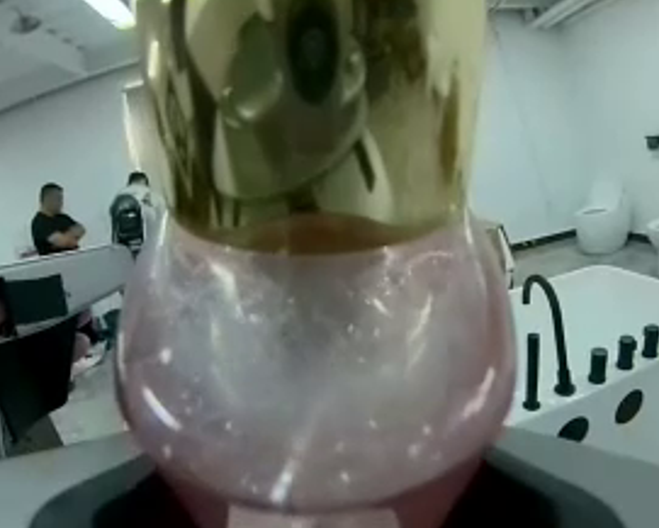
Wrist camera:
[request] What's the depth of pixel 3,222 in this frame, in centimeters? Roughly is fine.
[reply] 333 cm
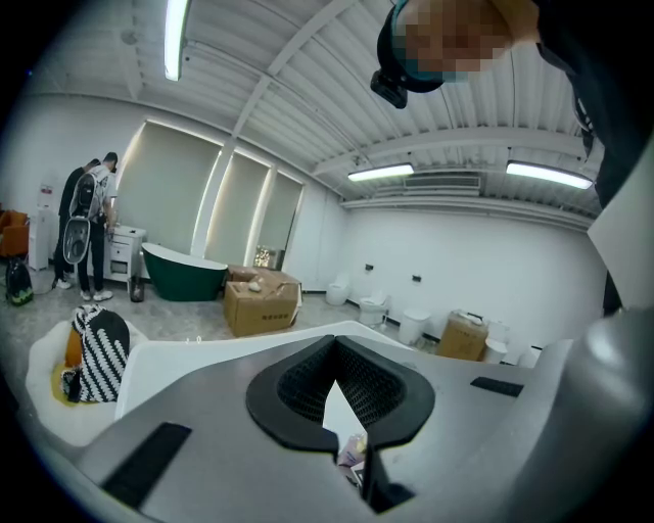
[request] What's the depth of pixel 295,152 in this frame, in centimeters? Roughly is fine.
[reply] 262 cm
